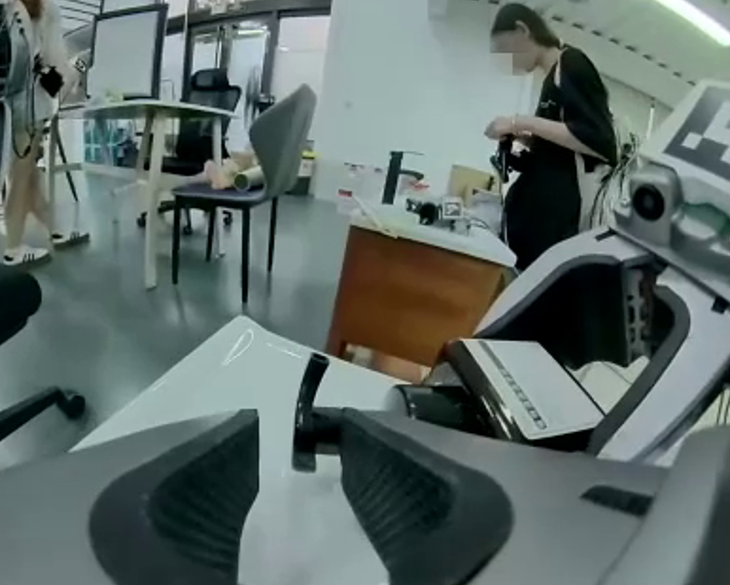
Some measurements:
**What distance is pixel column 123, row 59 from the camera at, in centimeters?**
Maybe 69.8cm.

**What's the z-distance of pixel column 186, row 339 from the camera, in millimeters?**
The depth is 792mm.

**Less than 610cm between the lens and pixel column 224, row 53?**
Yes

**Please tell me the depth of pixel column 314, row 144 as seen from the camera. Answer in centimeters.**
Roughly 321.3cm.

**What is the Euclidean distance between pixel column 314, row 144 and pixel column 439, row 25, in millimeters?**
It comes to 2028mm.

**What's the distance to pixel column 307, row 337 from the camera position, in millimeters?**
I'd say 996mm.

